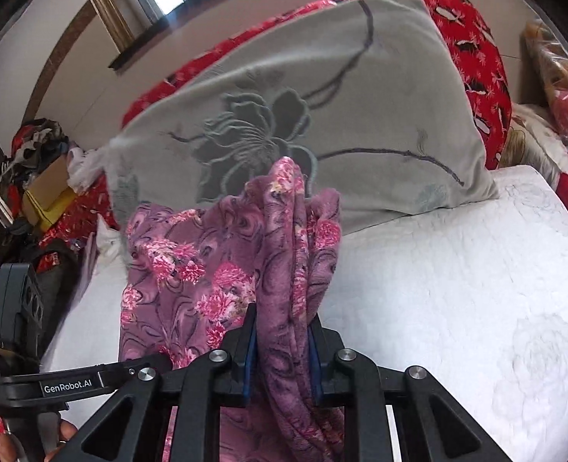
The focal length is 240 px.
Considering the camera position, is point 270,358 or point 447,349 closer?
point 270,358

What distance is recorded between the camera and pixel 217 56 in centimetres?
25.5

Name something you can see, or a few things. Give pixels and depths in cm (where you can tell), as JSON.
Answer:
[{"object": "grey pillow", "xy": [351, 99], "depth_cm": 20.1}, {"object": "purple floral garment", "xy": [212, 269]}]

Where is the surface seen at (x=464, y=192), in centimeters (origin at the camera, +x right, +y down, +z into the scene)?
(20.8, -4.8, 21.3)

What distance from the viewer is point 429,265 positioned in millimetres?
195

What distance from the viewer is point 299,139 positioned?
23.0 centimetres

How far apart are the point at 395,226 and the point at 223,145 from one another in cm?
21.3

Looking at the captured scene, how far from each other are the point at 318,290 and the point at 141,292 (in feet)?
0.48

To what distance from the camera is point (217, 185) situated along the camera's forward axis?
0.27m

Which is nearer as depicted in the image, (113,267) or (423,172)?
(423,172)

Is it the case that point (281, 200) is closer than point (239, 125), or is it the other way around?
point (281, 200)

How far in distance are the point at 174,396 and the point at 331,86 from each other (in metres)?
0.26

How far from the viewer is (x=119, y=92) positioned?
0.49 metres

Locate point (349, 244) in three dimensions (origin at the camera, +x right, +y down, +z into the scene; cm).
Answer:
(7.1, 1.4, 24.9)

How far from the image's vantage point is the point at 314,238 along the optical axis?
115 millimetres

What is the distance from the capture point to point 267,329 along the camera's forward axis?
0.296 feet

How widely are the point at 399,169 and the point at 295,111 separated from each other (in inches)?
4.72

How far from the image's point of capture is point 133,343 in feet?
0.50
